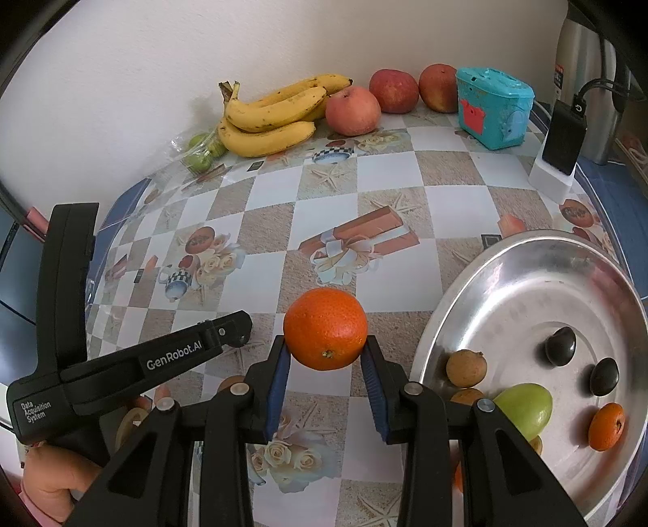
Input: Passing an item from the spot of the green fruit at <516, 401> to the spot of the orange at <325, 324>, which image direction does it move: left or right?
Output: left
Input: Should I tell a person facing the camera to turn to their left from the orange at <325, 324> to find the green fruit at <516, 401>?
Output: yes
